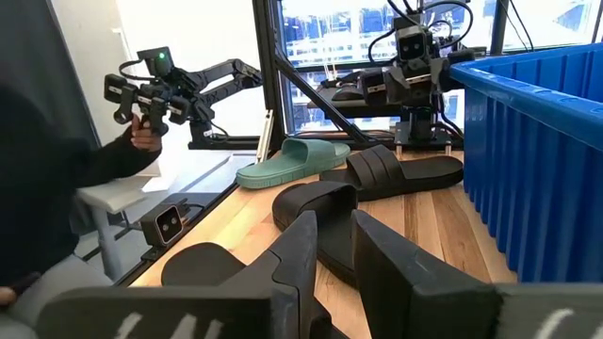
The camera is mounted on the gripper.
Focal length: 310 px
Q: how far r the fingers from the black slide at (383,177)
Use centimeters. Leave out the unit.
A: 40.7
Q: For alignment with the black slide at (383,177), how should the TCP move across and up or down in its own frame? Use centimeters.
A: right 11.4; down 13.0
